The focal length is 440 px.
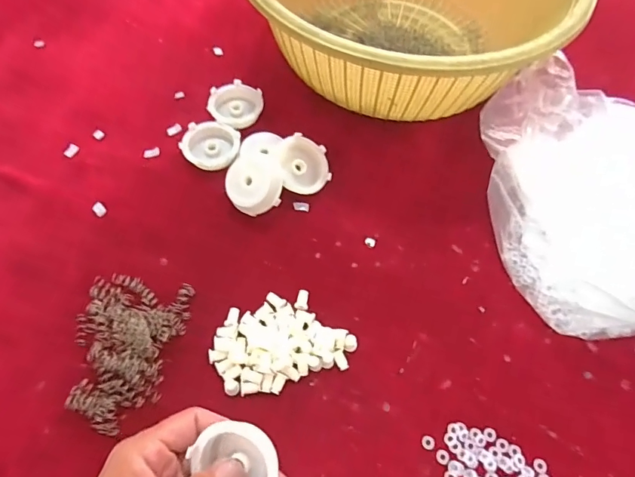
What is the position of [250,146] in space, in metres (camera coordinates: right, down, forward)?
(-0.069, -0.094, 0.445)

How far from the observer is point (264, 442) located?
0.275 meters

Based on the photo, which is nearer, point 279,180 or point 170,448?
point 170,448

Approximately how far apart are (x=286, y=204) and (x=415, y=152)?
0.152 metres

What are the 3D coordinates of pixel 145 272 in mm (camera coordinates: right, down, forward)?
(-155, 30, 394)

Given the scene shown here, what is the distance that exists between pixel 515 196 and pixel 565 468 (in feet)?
0.734

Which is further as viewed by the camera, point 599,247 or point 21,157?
point 21,157

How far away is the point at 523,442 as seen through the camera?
1.103 feet

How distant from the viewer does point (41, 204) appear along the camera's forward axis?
432 millimetres

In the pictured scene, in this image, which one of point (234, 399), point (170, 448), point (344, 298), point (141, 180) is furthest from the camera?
point (141, 180)

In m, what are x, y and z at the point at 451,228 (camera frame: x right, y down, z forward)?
(0.132, -0.010, 0.429)

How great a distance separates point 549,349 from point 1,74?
643mm

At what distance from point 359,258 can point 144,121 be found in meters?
0.286

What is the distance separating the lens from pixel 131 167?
45.2 cm

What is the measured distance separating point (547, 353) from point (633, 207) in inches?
5.43

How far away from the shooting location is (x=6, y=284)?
381 millimetres

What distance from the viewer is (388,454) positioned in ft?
1.078

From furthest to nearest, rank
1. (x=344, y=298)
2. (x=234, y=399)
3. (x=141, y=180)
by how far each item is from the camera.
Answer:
1. (x=141, y=180)
2. (x=344, y=298)
3. (x=234, y=399)

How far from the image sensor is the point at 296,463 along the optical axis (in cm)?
32.2

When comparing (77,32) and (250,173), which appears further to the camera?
(77,32)

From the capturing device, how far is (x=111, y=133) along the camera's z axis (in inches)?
18.61

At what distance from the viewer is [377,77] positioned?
40.3cm

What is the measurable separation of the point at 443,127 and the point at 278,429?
1.134 feet
